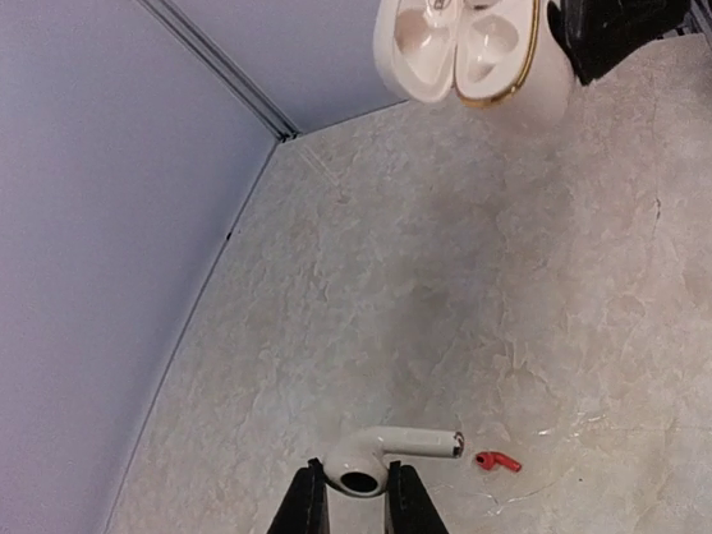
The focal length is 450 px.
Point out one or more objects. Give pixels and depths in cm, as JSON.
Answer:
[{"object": "white earbud", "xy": [372, 456], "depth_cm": 9.2}]

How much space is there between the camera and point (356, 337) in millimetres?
435

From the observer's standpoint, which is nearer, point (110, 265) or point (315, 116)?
point (110, 265)

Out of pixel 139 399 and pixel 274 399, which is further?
pixel 139 399

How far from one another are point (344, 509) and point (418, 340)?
15.9 centimetres

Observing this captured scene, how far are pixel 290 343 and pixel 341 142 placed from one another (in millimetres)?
328

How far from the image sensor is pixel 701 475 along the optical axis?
19.8 cm

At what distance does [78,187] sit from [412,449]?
0.639 m

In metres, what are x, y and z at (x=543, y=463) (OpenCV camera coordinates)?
(0.127, 0.133, 0.269)

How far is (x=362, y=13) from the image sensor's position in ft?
1.935

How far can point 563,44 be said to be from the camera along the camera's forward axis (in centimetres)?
9.2

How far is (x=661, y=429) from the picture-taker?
231 millimetres

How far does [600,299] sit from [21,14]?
2.646 feet

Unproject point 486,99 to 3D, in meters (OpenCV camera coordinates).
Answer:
(0.029, -0.038, 0.094)

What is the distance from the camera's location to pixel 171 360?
2.138 ft

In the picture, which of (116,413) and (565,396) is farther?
(116,413)

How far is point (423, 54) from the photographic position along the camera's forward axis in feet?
0.337

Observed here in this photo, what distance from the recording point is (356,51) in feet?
2.152
